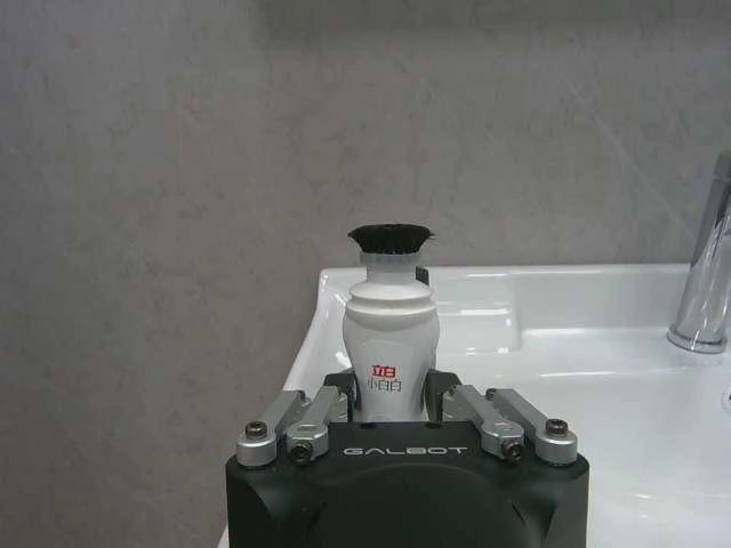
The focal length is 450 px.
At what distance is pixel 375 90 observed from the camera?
468 mm

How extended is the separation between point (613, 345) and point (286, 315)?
0.36 m

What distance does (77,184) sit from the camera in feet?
1.64

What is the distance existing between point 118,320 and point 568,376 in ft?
1.67

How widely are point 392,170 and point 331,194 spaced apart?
0.235 ft

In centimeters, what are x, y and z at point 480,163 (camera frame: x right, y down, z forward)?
(12.3, -12.7, 48.7)

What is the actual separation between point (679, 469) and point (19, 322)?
2.437 ft

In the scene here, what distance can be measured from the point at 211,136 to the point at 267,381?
0.978ft

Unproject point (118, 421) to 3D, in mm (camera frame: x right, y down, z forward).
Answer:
(-326, 186, 585)

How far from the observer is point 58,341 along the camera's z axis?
0.56 metres

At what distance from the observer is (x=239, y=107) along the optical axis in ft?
1.56

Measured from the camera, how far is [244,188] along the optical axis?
0.50 m

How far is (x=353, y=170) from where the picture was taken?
0.49m

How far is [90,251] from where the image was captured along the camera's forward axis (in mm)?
522

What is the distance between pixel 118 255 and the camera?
52.3 cm

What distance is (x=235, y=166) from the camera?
0.49 m

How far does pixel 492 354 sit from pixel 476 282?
0.275 ft

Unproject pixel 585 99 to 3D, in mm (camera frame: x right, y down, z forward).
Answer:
(229, -190, 467)
